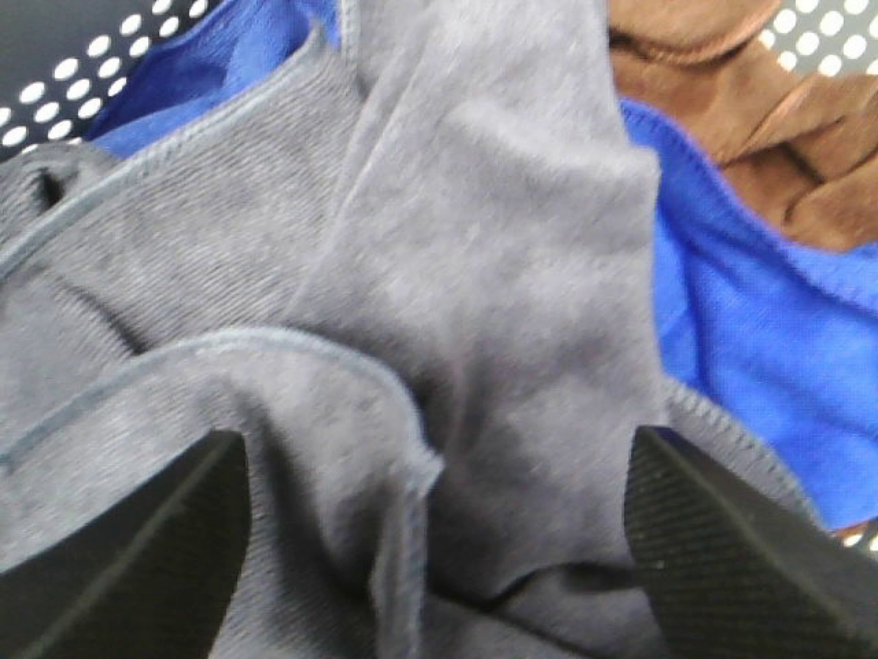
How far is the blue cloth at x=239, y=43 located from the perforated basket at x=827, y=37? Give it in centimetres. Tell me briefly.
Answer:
Straight line: 17.9 cm.
